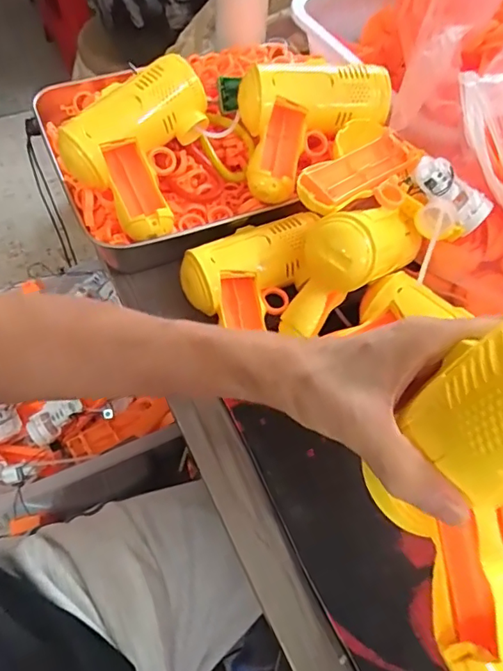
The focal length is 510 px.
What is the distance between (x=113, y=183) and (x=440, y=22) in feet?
0.949

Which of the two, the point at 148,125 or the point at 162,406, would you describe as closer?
the point at 148,125

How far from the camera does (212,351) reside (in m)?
0.273

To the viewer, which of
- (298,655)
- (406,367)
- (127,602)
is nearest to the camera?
(406,367)

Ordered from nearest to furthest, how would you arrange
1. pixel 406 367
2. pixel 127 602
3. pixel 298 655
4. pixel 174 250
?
pixel 406 367 → pixel 298 655 → pixel 127 602 → pixel 174 250

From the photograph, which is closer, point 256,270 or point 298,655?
point 298,655

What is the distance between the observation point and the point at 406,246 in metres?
0.420

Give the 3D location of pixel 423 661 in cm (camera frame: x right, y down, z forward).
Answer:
(10.7, 20.2, 31.6)

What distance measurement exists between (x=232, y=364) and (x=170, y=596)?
0.258m

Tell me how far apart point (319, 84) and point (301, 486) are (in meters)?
0.334

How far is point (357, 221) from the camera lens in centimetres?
37.6

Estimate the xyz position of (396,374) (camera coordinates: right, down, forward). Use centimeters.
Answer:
(6.5, 1.7, 22.9)

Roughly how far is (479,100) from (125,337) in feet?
1.158

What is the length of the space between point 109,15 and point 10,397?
37.02 inches

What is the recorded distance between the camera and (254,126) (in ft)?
1.486

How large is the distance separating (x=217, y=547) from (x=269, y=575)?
96 mm

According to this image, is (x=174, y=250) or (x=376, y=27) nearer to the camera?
(x=174, y=250)

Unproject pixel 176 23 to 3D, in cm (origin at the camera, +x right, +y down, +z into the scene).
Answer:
(-14.2, -58.8, 95.6)

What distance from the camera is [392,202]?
1.326ft

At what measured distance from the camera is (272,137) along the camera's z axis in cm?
45.8

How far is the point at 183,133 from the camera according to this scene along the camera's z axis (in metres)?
0.449

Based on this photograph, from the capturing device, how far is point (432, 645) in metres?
0.320

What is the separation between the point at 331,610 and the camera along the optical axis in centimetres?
33.2
